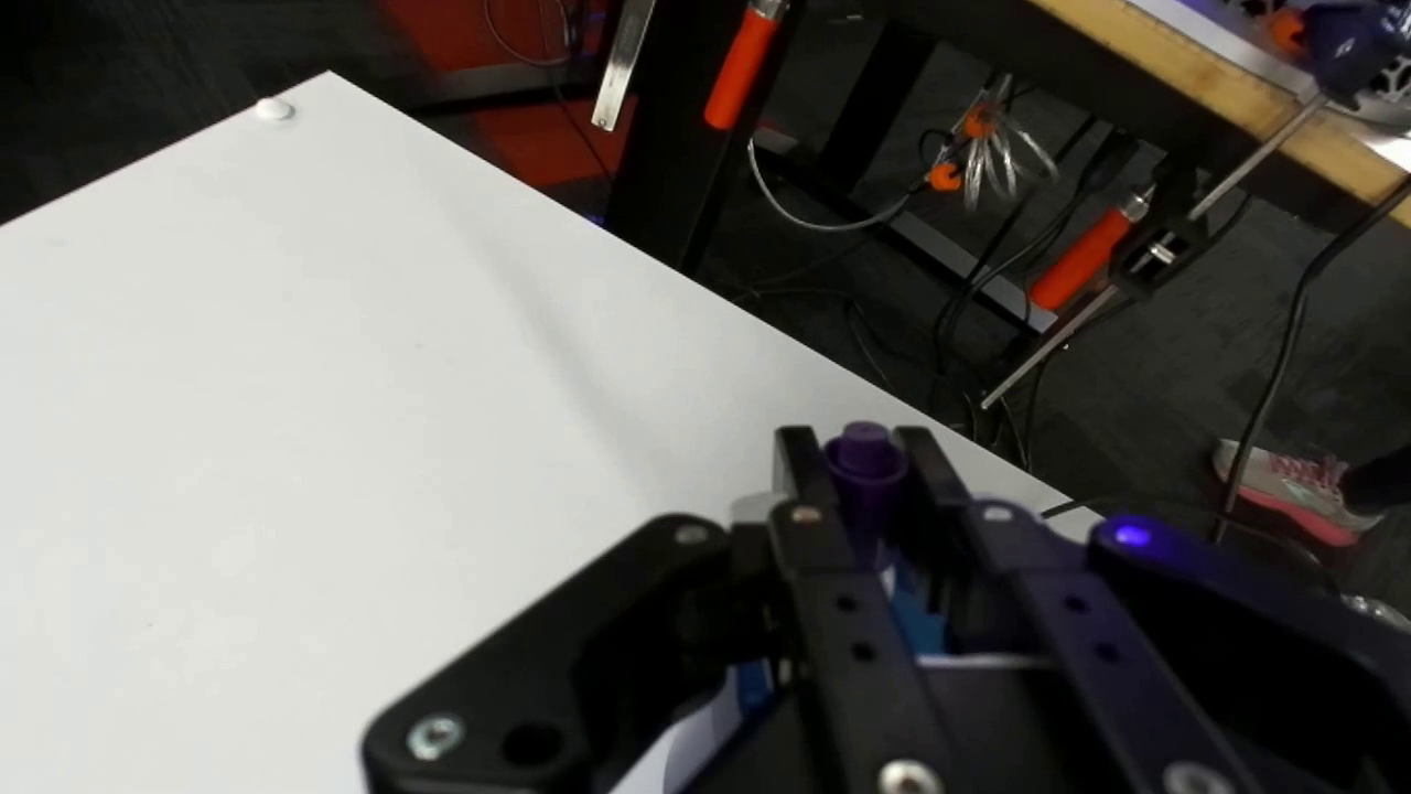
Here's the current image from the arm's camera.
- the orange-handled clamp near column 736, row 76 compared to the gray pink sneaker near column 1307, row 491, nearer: the orange-handled clamp
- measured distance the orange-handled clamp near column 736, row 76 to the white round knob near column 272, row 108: 26.9 centimeters
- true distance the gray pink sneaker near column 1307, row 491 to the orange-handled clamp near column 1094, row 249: 124.5 centimeters
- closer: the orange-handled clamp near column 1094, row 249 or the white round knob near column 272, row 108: the white round knob
